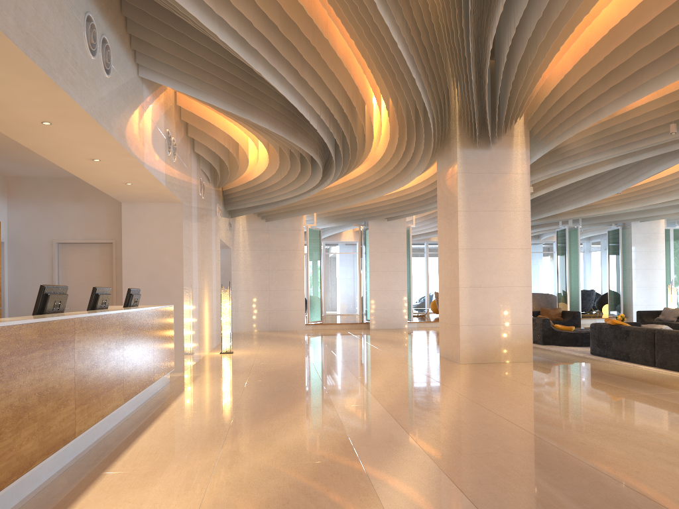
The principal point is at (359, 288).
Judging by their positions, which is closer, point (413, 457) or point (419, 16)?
point (413, 457)

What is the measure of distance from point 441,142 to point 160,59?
5.27 metres

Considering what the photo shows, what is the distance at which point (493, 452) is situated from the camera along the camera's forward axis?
4.30 meters

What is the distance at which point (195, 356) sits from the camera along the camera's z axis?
33.4ft

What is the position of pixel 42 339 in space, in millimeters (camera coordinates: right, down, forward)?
(-1959, 312, 3626)

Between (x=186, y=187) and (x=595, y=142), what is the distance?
6.98 m

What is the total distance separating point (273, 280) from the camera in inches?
746

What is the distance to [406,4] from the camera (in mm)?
5364

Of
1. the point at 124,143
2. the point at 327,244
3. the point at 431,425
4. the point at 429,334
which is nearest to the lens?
the point at 431,425

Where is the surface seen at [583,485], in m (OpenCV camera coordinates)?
(1.35, 1.19, 3.55)

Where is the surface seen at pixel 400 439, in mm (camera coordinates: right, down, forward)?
(323, 1213, 4711)

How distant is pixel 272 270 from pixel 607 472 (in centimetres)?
1589

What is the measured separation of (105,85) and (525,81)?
535cm

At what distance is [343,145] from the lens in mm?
12164

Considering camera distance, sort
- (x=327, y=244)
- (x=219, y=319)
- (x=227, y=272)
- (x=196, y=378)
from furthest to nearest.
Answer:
(x=327, y=244), (x=227, y=272), (x=219, y=319), (x=196, y=378)

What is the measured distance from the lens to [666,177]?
1450cm

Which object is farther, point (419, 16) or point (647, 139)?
point (647, 139)

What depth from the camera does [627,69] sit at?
6.86 metres

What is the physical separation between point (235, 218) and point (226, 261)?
61.0 inches

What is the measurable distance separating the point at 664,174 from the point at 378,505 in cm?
1379

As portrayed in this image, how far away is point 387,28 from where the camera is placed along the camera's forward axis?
5.66m

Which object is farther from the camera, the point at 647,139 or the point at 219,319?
the point at 219,319

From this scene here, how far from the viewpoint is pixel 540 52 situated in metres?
6.90
